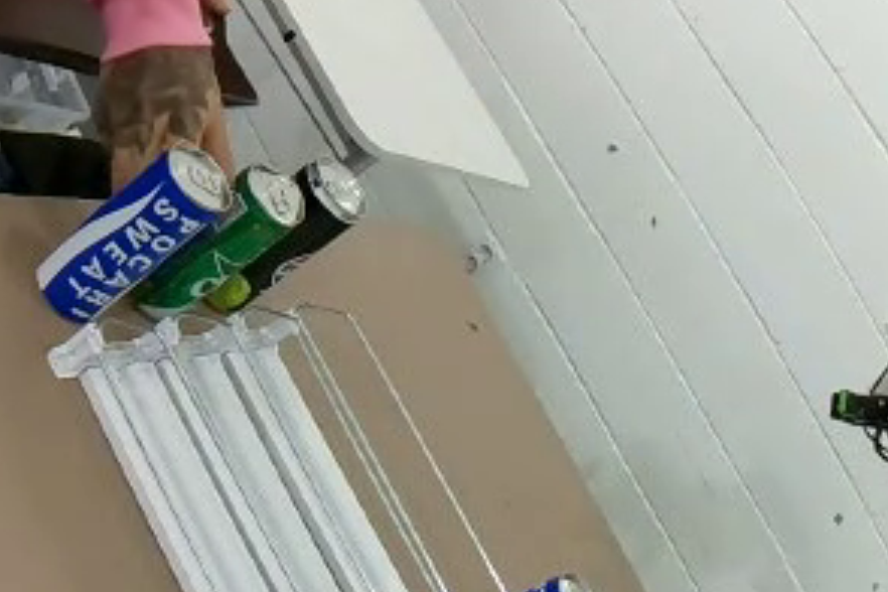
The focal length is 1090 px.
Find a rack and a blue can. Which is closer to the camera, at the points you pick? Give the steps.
Rack: at (303, 563), depth ≈ 72.9 cm
Blue can: at (131, 237), depth ≈ 63.6 cm
Comparison: 63.6 < 72.9
Closer to the camera: blue can
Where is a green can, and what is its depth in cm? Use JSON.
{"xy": [270, 212], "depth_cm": 69.1}
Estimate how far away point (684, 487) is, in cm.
213.2
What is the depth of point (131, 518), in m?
0.624
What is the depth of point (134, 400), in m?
0.676
